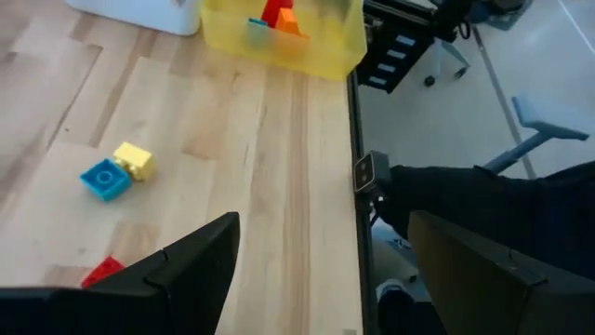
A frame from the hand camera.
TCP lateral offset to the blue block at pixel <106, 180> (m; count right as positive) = -0.210
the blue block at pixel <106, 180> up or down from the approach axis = down
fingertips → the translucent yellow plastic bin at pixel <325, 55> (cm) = 40.8
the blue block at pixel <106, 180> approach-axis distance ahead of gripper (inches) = 7.4
